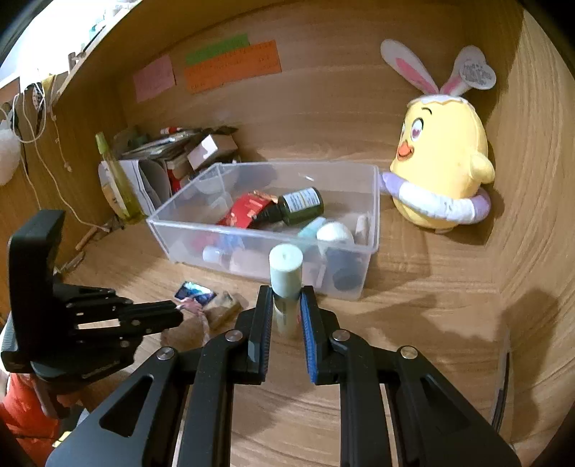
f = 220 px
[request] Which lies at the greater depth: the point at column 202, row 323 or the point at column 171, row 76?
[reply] the point at column 171, row 76
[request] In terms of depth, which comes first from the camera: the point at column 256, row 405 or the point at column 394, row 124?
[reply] the point at column 256, row 405
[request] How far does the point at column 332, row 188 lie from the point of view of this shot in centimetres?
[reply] roughly 30.6 cm
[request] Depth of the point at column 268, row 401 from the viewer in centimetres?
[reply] roughly 14.3 cm
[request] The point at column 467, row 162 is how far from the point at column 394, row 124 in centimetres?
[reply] roughly 17.6 cm
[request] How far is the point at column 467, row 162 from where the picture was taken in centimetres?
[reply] roughly 16.1 cm
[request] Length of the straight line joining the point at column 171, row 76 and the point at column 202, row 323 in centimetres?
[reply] roughly 49.3 cm
